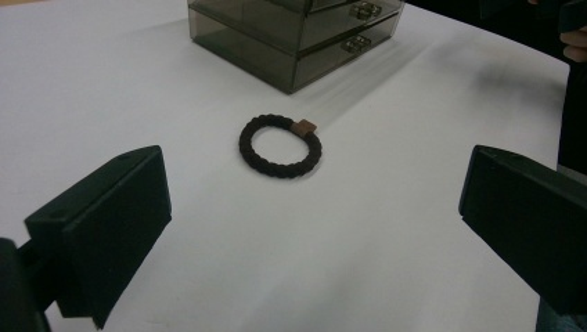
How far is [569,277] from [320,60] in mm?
250

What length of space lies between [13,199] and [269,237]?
0.135m

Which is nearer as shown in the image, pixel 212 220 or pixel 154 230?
pixel 154 230

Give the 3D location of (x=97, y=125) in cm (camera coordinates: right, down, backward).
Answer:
(-13.4, -2.8, -20.5)

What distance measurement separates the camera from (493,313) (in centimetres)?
15.4

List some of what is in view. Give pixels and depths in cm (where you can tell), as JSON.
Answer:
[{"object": "drawer box", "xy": [298, 32], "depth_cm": 23.0}, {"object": "hair tie", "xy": [278, 144]}]

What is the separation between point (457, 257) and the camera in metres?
0.175

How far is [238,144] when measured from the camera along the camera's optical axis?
0.206 m

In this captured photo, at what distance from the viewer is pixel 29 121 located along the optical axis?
0.197m

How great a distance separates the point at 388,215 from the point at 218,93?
6.61 inches

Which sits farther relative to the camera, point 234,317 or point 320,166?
point 320,166

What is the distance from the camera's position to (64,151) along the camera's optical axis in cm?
18.4

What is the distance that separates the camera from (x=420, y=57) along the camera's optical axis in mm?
390

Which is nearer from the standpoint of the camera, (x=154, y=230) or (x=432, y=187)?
(x=154, y=230)

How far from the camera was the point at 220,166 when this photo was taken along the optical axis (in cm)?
19.6

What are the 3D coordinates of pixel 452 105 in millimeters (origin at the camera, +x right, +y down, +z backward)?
(163, -62, -308)

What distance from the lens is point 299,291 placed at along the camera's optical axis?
146 mm

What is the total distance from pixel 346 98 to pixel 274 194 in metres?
0.141
